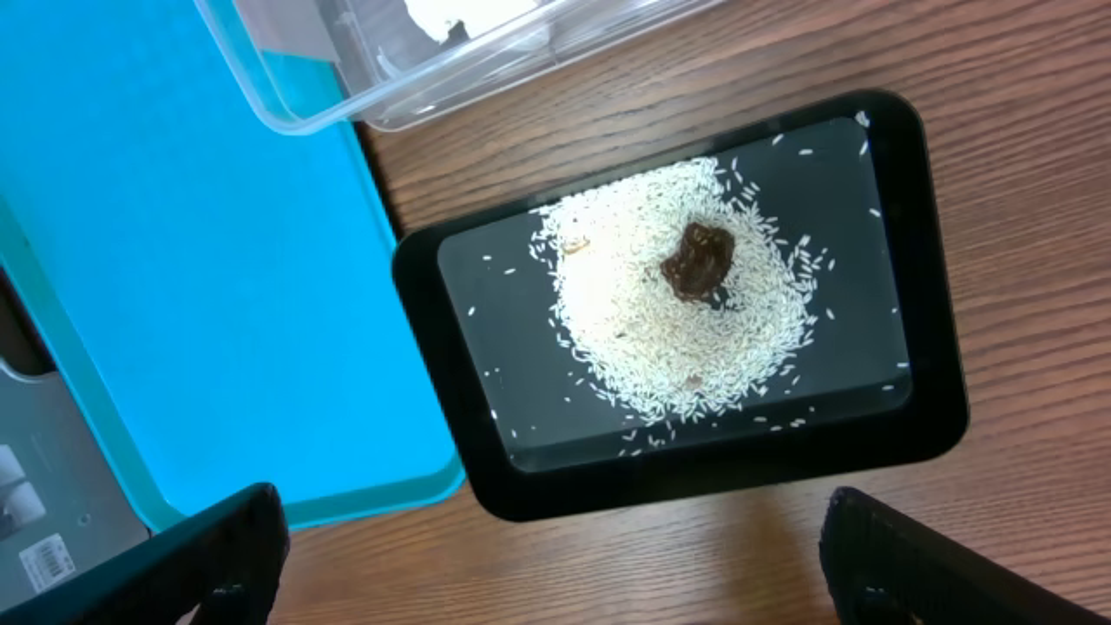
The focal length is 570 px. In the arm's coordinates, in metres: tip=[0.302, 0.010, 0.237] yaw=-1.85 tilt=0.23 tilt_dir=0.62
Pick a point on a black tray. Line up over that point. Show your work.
Black tray: pixel (877, 393)
Spot straight below the gripper: (630, 255)
Gap right in the picture ≈ 0.143 m
Gap up in the picture ≈ -0.073 m
Picture right, in the arm's axes = (cos(yaw), sin(yaw)) = (cos(-1.85), sin(-1.85)) = (-0.276, -0.961)
Picture up, in the arm's axes = (-sin(yaw), cos(yaw)) = (0.961, -0.276)
Move = gap right * picture right + gap up * picture up = 0.143 * (-0.276, -0.961) + (-0.073) * (0.961, -0.276) = (-0.110, -0.117) m
Goal = tip + move = (0.302, 0.010) + (-0.110, -0.117) = (0.192, -0.107) m
Length of the move = sqrt((-0.110)^2 + (-0.117)^2) = 0.161 m
Lined up to begin with (within 0.02 m)? 0.161 >= 0.02, so no
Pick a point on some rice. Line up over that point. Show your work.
Rice: pixel (657, 341)
Spot straight below the gripper: (630, 255)
Gap right in the picture ≈ 0.018 m
Gap up in the picture ≈ -0.049 m
Picture right, in the arm's axes = (cos(yaw), sin(yaw)) = (cos(-1.85), sin(-1.85)) = (-0.276, -0.961)
Picture up, in the arm's axes = (-sin(yaw), cos(yaw)) = (0.961, -0.276)
Move = gap right * picture right + gap up * picture up = 0.018 * (-0.276, -0.961) + (-0.049) * (0.961, -0.276) = (-0.052, -0.004) m
Goal = tip + move = (0.302, 0.010) + (-0.052, -0.004) = (0.250, 0.006) m
Length of the move = sqrt((-0.052)^2 + (-0.004)^2) = 0.052 m
Lined up to begin with (within 0.02 m)? 0.052 >= 0.02, so no
